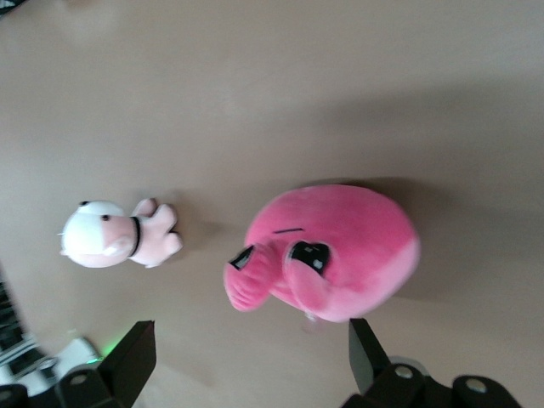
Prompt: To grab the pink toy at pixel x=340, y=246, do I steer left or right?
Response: right

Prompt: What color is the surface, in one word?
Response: Beige

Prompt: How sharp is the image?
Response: Slightly blurry and soft

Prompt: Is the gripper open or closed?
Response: The gripper is open.

